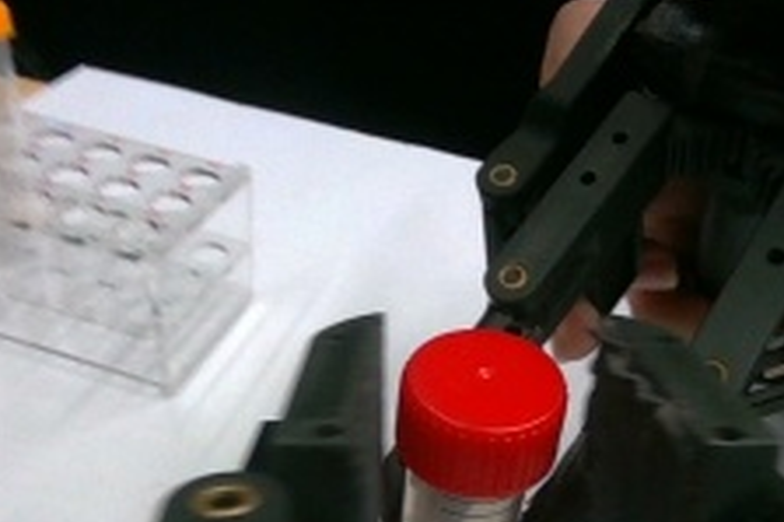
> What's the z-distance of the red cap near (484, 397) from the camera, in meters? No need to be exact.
0.09m.
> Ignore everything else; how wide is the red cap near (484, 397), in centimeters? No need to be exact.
2cm.
